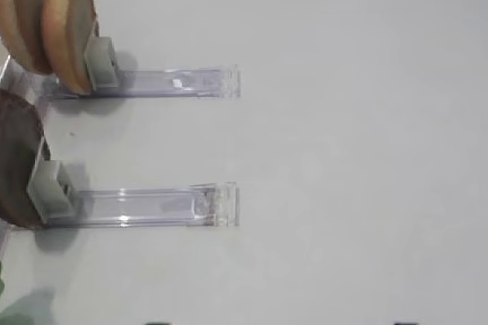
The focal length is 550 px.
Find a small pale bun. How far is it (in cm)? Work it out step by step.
Position in the image: (70, 15)
Endpoints: (44, 42), (87, 42)
Size in pixels = 87 - 44 = 43 px
Actual size ≈ 3.5 cm
Depth = focal length · actual size / size in pixels = 550 · 3.5 / 43 = 44.8 cm
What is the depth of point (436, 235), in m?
0.403
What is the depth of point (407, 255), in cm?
39.2
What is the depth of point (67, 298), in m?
0.366
